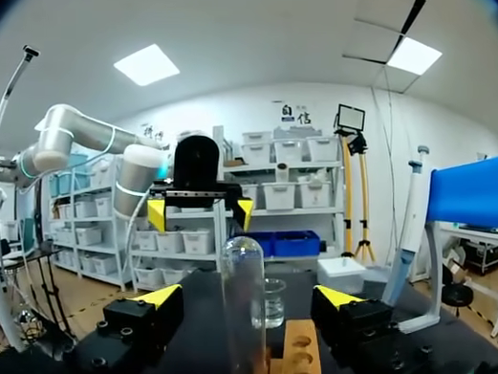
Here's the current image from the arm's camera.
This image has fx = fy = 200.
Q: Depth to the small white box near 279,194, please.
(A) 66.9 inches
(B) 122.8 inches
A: A
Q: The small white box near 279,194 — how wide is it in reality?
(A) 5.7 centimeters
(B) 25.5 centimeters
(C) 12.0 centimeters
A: B
